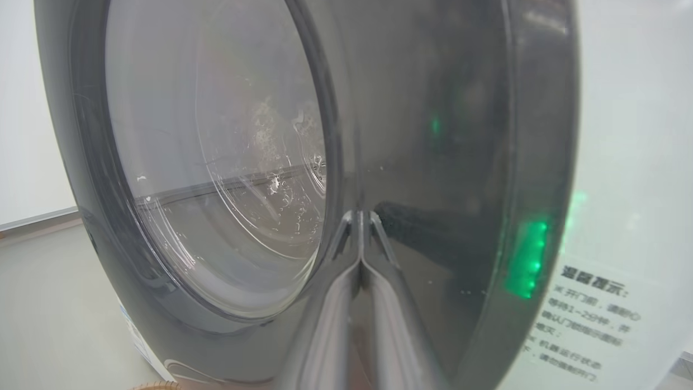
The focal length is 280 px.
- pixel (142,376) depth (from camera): 18.9 inches
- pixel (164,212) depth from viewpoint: 12.0 inches
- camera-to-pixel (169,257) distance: 11.3 inches
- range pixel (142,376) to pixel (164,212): 15.9 inches
